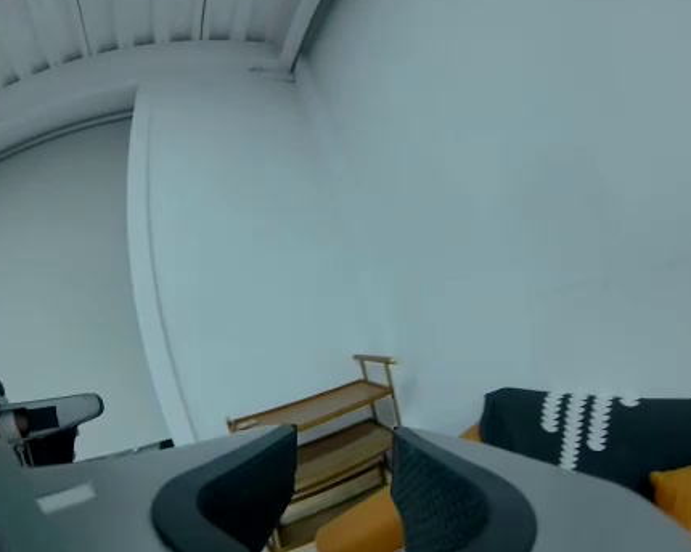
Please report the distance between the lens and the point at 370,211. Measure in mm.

The point at 370,211 appears at a camera distance of 1161 mm.

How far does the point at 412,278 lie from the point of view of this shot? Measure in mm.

Measured from the camera, the point at 412,278 is 975 mm away.

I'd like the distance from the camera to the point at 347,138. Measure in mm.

From the lens, the point at 347,138 is about 1233 mm away.

